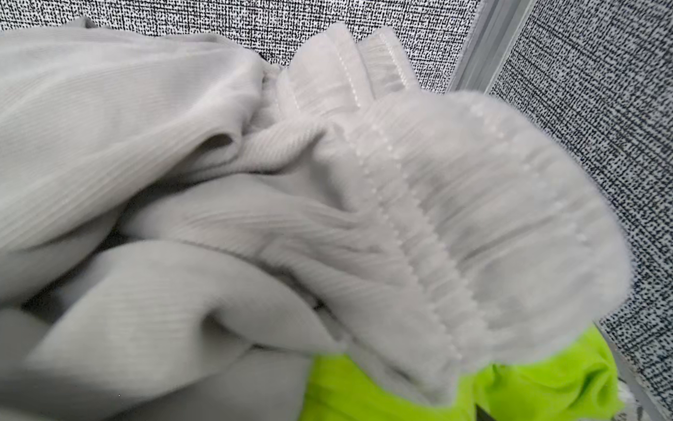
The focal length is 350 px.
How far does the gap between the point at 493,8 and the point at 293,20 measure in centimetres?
22.6

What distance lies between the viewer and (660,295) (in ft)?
0.948

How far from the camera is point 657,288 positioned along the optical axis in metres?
0.291

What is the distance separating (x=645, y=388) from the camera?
293 mm

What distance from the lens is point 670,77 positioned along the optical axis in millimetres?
292

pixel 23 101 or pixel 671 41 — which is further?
pixel 671 41

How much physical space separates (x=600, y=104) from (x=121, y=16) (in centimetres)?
47.7

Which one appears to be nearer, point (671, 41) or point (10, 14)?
point (671, 41)

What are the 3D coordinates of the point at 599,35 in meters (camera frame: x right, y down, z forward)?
(0.223, -0.140, 0.342)

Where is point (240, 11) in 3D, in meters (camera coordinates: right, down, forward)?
(-0.110, -0.208, 0.387)

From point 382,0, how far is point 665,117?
0.892 ft

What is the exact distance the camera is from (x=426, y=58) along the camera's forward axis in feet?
1.511

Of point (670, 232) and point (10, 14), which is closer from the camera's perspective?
point (670, 232)

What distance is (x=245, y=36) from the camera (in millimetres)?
403

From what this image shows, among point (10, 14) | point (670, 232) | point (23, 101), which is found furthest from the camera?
point (10, 14)

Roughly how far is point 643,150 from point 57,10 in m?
0.560

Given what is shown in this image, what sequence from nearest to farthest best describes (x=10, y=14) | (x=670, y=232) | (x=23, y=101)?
(x=23, y=101), (x=670, y=232), (x=10, y=14)

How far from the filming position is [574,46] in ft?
1.198

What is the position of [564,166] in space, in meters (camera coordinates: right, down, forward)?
(0.041, -0.007, 0.071)

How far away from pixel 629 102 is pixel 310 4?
30.5 cm

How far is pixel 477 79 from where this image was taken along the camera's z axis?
467 millimetres

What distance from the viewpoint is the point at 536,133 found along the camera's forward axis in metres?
0.074
